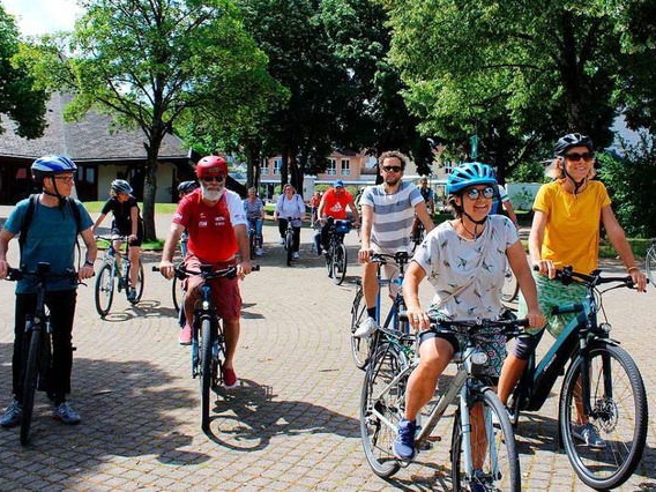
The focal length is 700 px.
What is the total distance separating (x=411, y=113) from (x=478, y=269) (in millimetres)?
28527

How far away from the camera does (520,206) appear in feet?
178

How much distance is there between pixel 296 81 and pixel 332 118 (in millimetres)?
3001

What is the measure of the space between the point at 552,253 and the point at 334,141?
36.8 metres

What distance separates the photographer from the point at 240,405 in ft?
18.7

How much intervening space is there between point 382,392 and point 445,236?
104 cm

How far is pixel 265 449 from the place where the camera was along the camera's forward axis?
4729 mm

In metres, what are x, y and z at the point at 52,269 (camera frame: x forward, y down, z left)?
(5.22, 0.18, 2.04)

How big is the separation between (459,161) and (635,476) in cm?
4075

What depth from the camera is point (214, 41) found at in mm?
18729

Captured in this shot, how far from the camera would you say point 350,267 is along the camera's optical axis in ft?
54.0

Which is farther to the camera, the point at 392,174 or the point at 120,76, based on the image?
the point at 120,76

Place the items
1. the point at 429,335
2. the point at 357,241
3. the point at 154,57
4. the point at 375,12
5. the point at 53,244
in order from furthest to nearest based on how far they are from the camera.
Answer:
the point at 375,12, the point at 357,241, the point at 154,57, the point at 53,244, the point at 429,335

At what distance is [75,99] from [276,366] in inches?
600

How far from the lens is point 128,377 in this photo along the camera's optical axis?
663 centimetres

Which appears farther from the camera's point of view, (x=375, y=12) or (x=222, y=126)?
(x=375, y=12)

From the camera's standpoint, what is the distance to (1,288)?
1263 cm

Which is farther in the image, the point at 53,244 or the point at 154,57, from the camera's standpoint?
the point at 154,57

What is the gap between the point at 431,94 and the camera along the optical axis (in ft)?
85.5

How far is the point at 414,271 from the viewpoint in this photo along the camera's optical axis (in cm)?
376

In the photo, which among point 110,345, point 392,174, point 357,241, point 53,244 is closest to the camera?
point 53,244

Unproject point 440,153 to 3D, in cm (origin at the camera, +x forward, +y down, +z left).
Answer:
(4687, -623, -755)

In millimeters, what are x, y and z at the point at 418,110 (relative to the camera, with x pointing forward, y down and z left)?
(30107, -5842, -3904)
